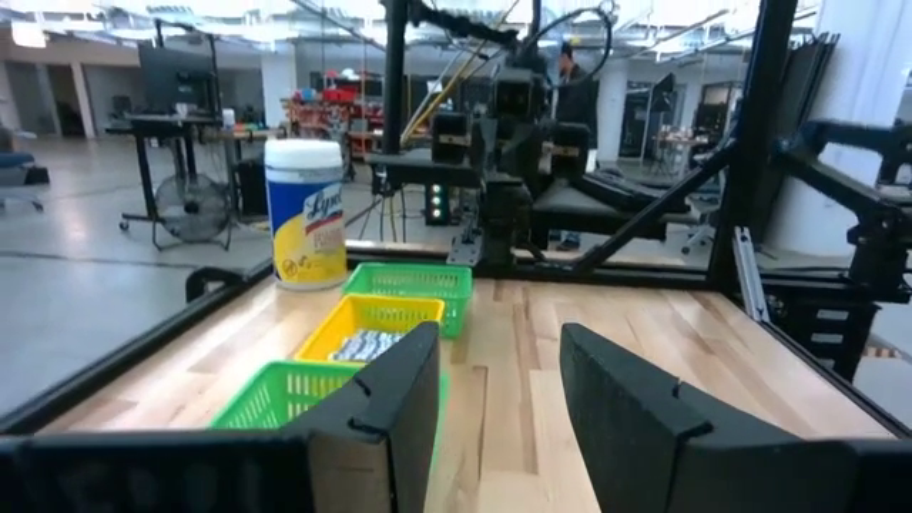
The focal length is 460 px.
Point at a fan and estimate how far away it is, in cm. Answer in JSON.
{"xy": [191, 198], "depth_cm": 354.0}
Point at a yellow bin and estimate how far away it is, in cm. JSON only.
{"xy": [362, 312], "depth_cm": 58.3}
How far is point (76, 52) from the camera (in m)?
4.902
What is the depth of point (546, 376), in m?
0.523
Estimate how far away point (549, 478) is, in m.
0.373
